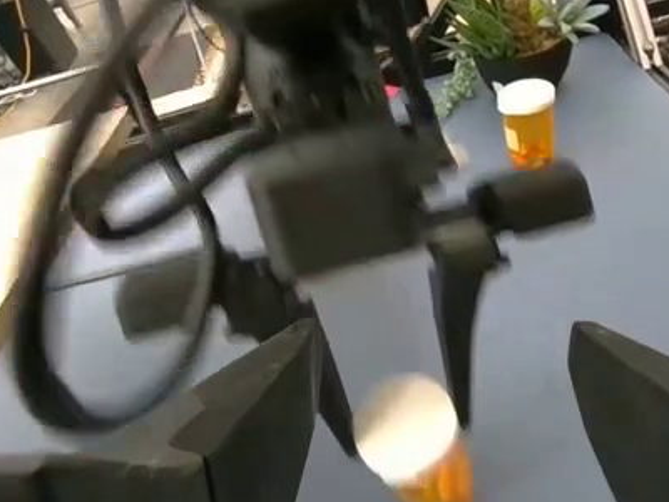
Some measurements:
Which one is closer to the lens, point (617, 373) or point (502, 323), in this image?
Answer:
Weighing point (617, 373) against point (502, 323) for camera distance, the nearer is point (617, 373).
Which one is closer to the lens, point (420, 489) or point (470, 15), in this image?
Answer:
Weighing point (420, 489) against point (470, 15) for camera distance, the nearer is point (420, 489).
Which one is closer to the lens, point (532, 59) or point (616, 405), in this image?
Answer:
Weighing point (532, 59) against point (616, 405) for camera distance, the nearer is point (616, 405).
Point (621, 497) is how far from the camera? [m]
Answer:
The distance from the camera to point (621, 497) is 0.082 meters.
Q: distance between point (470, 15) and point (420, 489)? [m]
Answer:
The actual distance between point (470, 15) and point (420, 489) is close to 0.433 meters.
